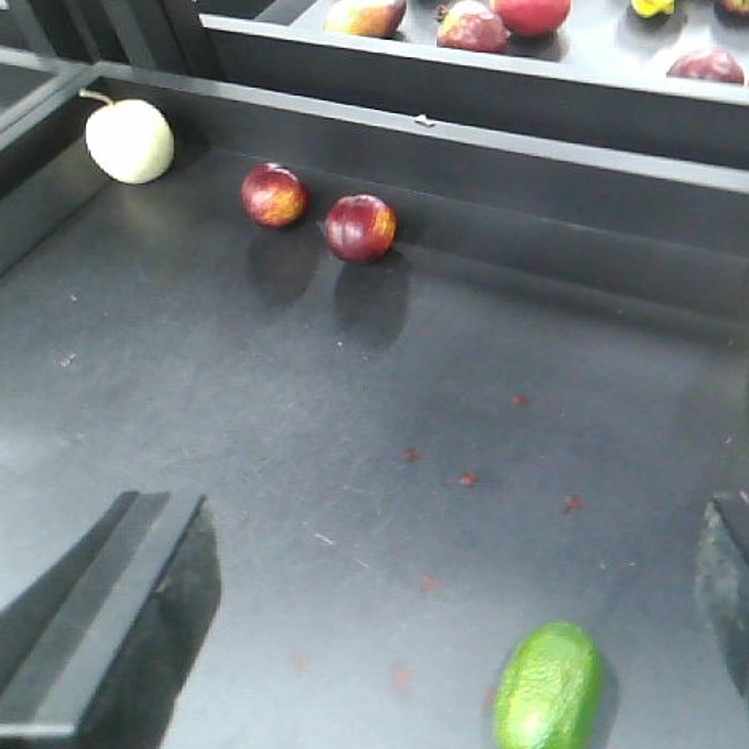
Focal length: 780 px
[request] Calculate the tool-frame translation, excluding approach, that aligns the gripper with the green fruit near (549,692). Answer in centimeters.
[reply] 5.0 centimetres right, 25.0 centimetres down
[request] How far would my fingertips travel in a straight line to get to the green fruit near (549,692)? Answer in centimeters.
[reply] Approximately 33.4 centimetres
